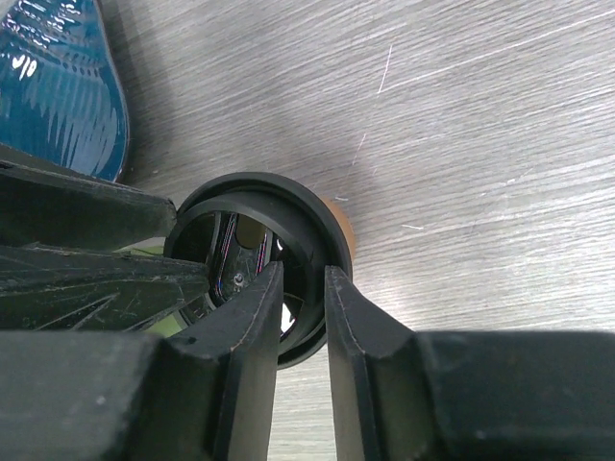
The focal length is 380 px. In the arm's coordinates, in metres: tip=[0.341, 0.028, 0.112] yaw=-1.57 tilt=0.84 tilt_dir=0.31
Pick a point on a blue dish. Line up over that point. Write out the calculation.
Blue dish: pixel (62, 101)
Spot straight below the gripper: (301, 275)
Error right in the picture ≈ -0.220 m
Error up in the picture ≈ 0.102 m
Picture right, in the arm's axes = (cos(yaw), sin(yaw)) = (cos(-1.57), sin(-1.57)) = (0.001, -1.000)
Picture up, in the arm's axes = (-sin(yaw), cos(yaw)) = (1.000, 0.001)
Move = error right × picture right + error up × picture up = -0.220 × (0.001, -1.000) + 0.102 × (1.000, 0.001) = (0.102, 0.220) m
Goal = tip + move = (0.341, 0.028) + (0.102, 0.220) = (0.443, 0.248) m
Length of the move = √(0.102² + 0.220²) = 0.242 m
Lined up before the move (within 0.02 m)? 0.242 ≥ 0.02, so no
